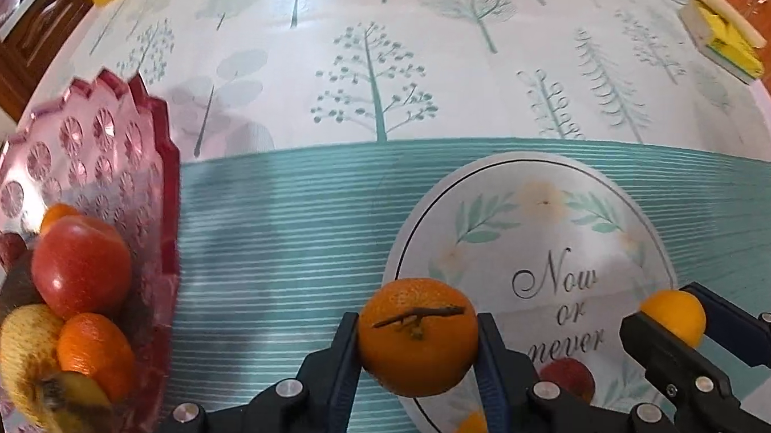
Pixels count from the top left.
Carrying the orange at pixel <418, 326> to the white plate at pixel <542, 241> means a horizontal move to the right in the frame.
the orange at pixel <418, 326> is the destination; in depth from the camera, the white plate at pixel <542, 241> goes closer
Vertical direction in the photo, the white plate at pixel <542, 241> to the orange at pixel <418, 326>: down.
